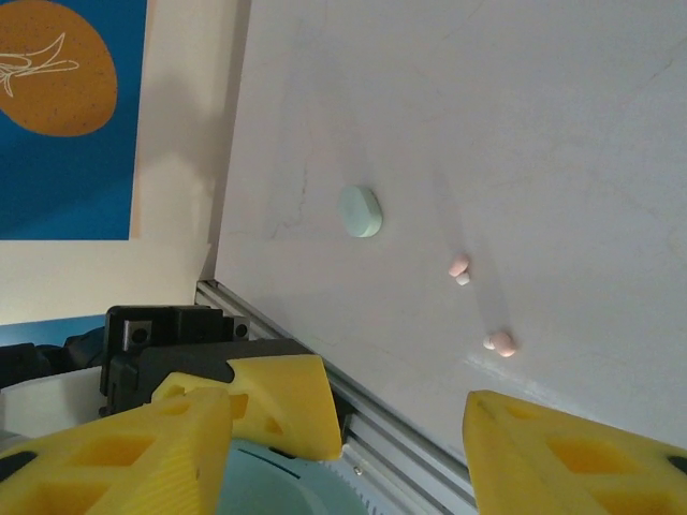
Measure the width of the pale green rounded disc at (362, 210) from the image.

4.3 centimeters

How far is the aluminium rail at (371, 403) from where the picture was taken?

47.6 centimeters

